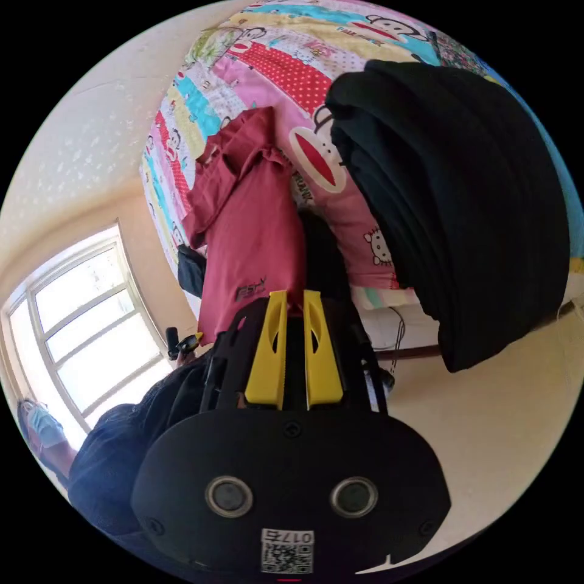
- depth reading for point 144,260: 47.0 inches
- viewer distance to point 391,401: 28.8 inches
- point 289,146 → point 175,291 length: 60.7 inches
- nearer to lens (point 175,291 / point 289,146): Point 289,146
